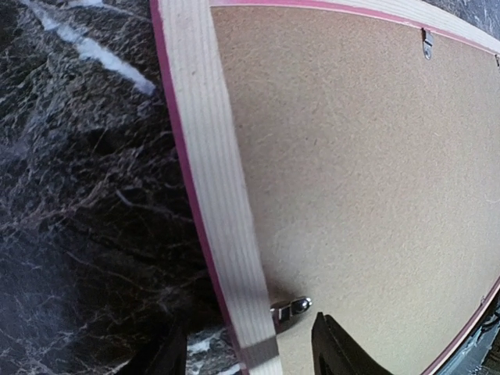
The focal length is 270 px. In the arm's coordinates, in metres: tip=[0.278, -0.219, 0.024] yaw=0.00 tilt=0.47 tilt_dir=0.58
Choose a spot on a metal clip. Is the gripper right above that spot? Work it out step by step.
Metal clip: at (283, 310)
Spot straight below the gripper: (248, 328)
Gap right in the picture ≈ 0.017 m
Gap up in the picture ≈ 0.002 m
Picture right, in the arm's axes = (cos(yaw), sin(yaw)) = (cos(0.00), sin(0.00)) = (1.000, 0.000)
Picture up, in the arm's axes = (-sin(yaw), cos(yaw)) = (0.000, 1.000)
Move = gap right × picture right + gap up × picture up = 0.017 × (1.000, 0.000) + 0.002 × (0.000, 1.000) = (0.017, 0.002) m
Goal = tip + move = (0.278, -0.219) + (0.017, 0.002) = (0.295, -0.217) m
Length of the move = √(0.017² + 0.002²) = 0.017 m
Lined up (within 0.02 m)? 0.017 < 0.02, so yes
